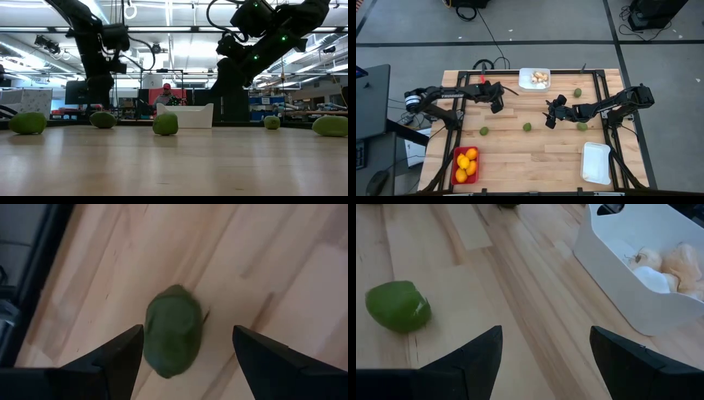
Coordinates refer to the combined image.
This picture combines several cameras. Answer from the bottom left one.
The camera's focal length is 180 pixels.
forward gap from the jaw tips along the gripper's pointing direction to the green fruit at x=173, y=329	3 cm
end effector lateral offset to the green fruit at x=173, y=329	Left 1 cm
